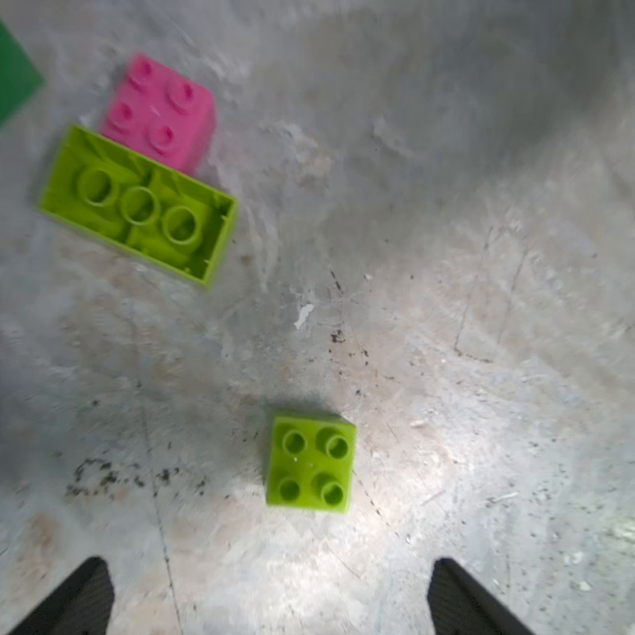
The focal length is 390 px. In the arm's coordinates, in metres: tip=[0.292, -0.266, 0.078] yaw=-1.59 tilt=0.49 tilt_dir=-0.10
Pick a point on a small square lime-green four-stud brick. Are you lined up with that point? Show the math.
Small square lime-green four-stud brick: at (313, 442)
Where the gripper would land: (265, 498)
Offset right in the image ~ 0.018 m
Offset up in the image ~ 0.019 m
Image right, in the arm's axes = (cos(yaw), sin(yaw)) = (cos(-1.59), sin(-1.59)) = (-0.019, -1.000)
Image up, in the arm's axes = (-sin(yaw), cos(yaw)) = (1.000, -0.019)
Move = offset right * image right + offset up * image up = 0.018 * (-0.019, -1.000) + 0.019 * (1.000, -0.019) = (0.019, -0.018) m
Goal = tip + move = (0.292, -0.266) + (0.019, -0.018) = (0.311, -0.284) m
Length of the move = sqrt(0.019**2 + (-0.018)**2) = 0.026 m
Lined up (within 0.02 m)? 0.026 >= 0.02, so no
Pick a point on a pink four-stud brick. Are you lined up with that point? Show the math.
Pink four-stud brick: at (160, 120)
Where the gripper would land: (265, 498)
Offset right in the image ~ -0.040 m
Offset up in the image ~ 0.133 m
Image right, in the arm's axes = (cos(yaw), sin(yaw)) = (cos(-1.59), sin(-1.59)) = (-0.019, -1.000)
Image up, in the arm's axes = (-sin(yaw), cos(yaw)) = (1.000, -0.019)
Move = offset right * image right + offset up * image up = -0.040 * (-0.019, -1.000) + 0.133 * (1.000, -0.019) = (0.134, 0.037) m
Goal = tip + move = (0.292, -0.266) + (0.134, 0.037) = (0.426, -0.229) m
Length of the move = sqrt(0.134**2 + 0.037**2) = 0.139 m
Lined up (within 0.02 m)? 0.139 >= 0.02, so no
